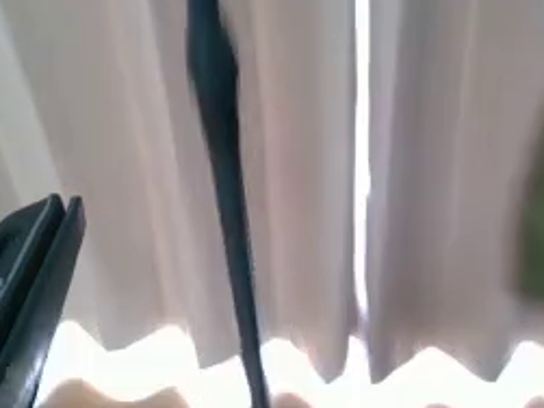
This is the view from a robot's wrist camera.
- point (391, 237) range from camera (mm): 1027
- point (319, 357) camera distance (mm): 1238
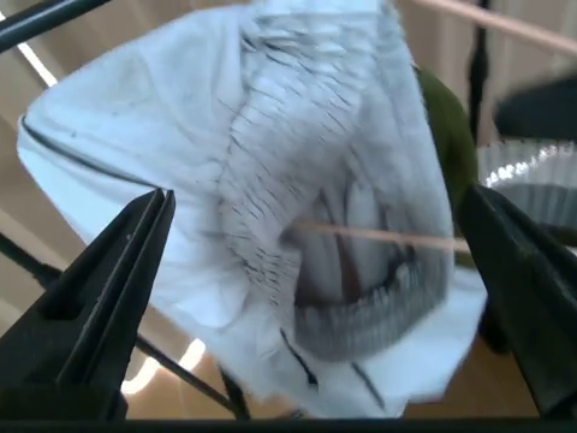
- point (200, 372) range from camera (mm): 1273
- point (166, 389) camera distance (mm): 1300
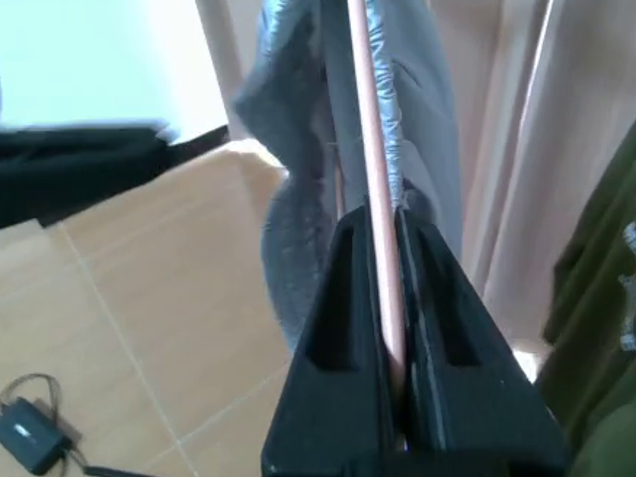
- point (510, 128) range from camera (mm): 794
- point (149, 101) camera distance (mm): 1846
